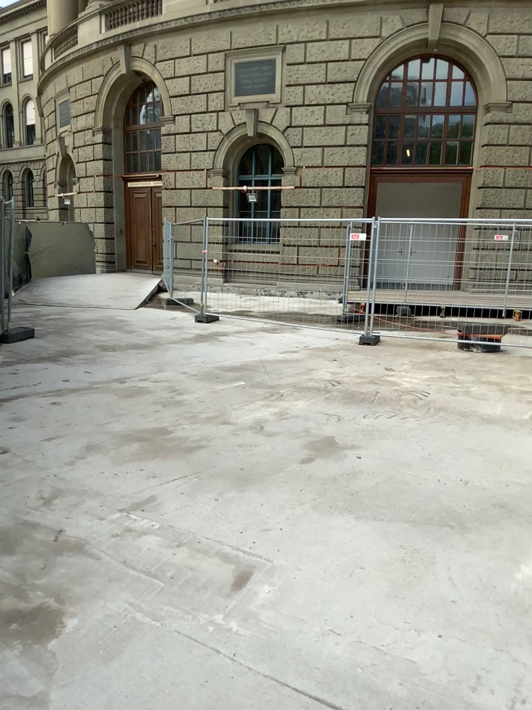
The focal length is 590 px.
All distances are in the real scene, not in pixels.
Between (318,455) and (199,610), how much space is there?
77.7 inches

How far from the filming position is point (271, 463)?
3.95m

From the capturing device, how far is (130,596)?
2379 mm

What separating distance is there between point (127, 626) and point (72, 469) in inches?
67.5

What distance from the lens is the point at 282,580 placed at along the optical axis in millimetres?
2539

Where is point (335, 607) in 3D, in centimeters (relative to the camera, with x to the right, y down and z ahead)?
(27, 102, 236)

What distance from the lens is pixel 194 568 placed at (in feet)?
8.52

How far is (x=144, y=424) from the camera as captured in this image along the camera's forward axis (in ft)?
15.3

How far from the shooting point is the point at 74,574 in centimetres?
253

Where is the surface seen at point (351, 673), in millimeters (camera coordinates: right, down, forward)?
(289, 1092, 2002)

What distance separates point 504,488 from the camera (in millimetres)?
3695

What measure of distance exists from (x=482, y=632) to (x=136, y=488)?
2014 millimetres

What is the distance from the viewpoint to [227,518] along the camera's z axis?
10.2 ft

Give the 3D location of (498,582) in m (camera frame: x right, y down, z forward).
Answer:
(1.03, 1.02, 2.61)

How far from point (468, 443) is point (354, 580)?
7.45 ft

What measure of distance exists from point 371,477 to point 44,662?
229 cm

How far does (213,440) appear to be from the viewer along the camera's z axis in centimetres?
435
